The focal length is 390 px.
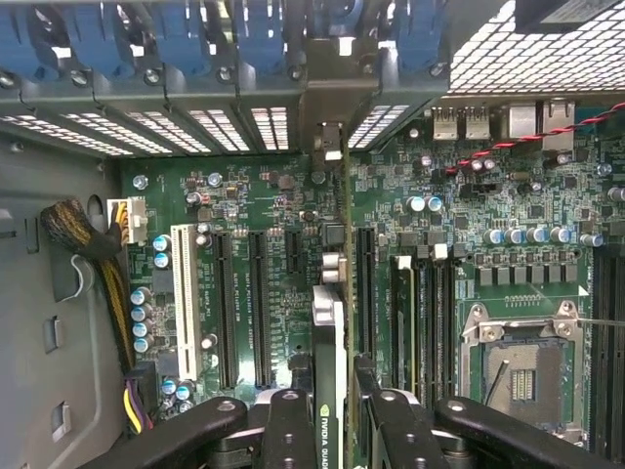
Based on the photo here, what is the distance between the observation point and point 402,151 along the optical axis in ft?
0.726

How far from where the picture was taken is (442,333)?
22.8 cm

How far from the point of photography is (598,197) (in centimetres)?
22.8

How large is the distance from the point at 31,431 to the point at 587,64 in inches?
10.22

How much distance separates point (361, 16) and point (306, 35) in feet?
0.051

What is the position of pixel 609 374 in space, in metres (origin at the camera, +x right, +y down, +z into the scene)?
(0.184, 0.083, 0.234)

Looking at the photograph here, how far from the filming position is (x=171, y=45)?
95 mm

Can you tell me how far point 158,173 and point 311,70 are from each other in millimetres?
141

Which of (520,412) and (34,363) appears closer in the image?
(34,363)

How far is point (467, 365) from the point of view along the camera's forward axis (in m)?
0.230

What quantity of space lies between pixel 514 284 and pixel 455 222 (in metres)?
0.053

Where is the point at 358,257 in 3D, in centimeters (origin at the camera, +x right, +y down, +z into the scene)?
(2.7, 1.0, 22.2)

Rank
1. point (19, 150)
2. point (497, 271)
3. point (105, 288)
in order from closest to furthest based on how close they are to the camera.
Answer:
point (19, 150) → point (105, 288) → point (497, 271)

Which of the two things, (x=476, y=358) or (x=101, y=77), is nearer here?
(x=101, y=77)

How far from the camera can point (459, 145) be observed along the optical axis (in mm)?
220

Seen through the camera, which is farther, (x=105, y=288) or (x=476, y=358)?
(x=476, y=358)

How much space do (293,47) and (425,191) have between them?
14.0 centimetres

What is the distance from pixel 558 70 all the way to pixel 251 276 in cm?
17.5

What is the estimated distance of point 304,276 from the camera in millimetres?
224

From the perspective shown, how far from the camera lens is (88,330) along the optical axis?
189 mm

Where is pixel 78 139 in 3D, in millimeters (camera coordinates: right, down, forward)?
(-95, -41, 156)

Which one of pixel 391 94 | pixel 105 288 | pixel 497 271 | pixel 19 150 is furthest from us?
pixel 497 271

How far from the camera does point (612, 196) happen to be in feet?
0.747
